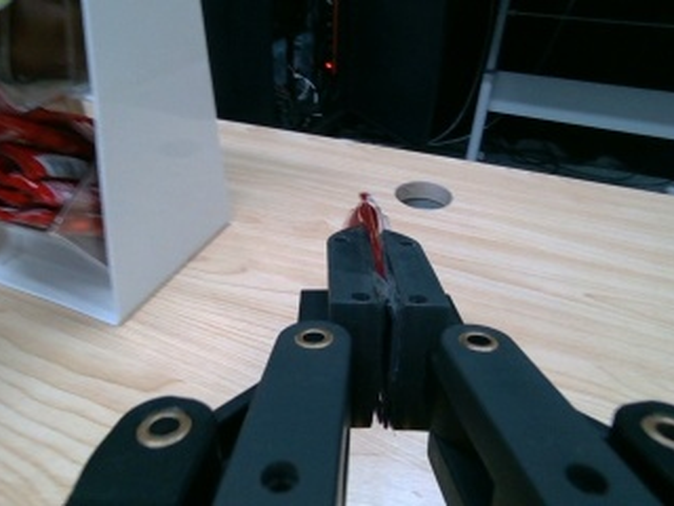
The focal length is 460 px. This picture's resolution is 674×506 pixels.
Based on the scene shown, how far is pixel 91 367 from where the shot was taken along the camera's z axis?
0.25 m

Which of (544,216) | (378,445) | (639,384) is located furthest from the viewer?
(544,216)

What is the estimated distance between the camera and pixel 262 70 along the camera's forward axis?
1.41 m

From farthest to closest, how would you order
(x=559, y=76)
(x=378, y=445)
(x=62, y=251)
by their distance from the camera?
1. (x=559, y=76)
2. (x=62, y=251)
3. (x=378, y=445)

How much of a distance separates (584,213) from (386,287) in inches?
13.97

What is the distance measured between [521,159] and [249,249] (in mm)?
1864

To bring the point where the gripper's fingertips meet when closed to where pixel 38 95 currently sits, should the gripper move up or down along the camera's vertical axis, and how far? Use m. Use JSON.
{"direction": "up", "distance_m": 0.077}

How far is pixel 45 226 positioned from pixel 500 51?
5.660ft

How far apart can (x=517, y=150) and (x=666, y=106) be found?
578 mm

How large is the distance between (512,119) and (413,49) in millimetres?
776

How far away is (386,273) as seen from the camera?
9.4 centimetres

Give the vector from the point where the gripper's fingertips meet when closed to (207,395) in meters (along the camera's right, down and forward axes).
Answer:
(-0.074, 0.067, 0.122)

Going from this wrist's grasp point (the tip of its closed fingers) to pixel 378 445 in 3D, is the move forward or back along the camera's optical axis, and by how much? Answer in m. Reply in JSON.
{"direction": "forward", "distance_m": 0.102}

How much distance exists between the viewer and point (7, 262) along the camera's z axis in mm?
318

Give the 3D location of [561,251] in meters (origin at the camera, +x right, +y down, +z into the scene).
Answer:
(0.166, -0.001, 0.339)

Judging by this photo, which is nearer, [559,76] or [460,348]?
[460,348]

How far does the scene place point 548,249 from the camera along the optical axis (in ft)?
1.12

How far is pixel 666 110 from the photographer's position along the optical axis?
1.51 m

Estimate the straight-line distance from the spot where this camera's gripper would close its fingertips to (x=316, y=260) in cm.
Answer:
21.7

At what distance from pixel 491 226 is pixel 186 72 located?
24.9 centimetres

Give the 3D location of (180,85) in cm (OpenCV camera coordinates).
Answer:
(-9.4, -10.1, 27.3)

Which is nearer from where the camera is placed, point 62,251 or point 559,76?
point 62,251

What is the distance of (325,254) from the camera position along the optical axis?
0.33 meters

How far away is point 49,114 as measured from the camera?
232mm

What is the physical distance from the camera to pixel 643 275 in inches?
12.51

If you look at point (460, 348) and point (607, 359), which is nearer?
point (460, 348)

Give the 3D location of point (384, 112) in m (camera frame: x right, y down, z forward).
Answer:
(0.179, -0.533, 1.741)
